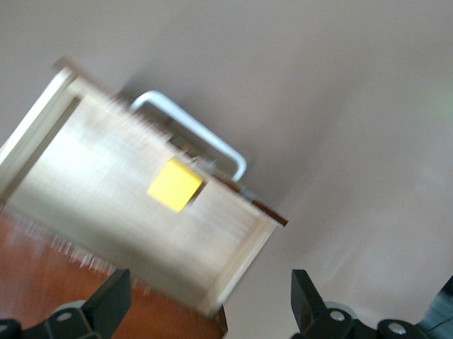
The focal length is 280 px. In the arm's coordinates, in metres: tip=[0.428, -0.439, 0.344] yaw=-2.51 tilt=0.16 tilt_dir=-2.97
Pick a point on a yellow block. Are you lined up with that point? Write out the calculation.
Yellow block: at (175, 185)
Going straight down, the gripper lands at: (197, 190)
Gap right in the image ≈ -0.030 m
Gap up in the image ≈ 0.017 m
Image right, in the arm's axes = (cos(yaw), sin(yaw)) = (cos(-2.51), sin(-2.51)) = (-0.807, -0.590)
Image up, in the arm's axes = (-sin(yaw), cos(yaw)) = (0.590, -0.807)
Move = gap right × image right + gap up × image up = -0.030 × (-0.807, -0.590) + 0.017 × (0.590, -0.807) = (0.034, 0.004) m
New position = tip + move = (0.428, -0.439) + (0.034, 0.004) = (0.462, -0.435) m
Length of the move = √(0.034² + 0.004²) = 0.034 m
Lined up (within 0.02 m)? 0.034 ≥ 0.02, so no
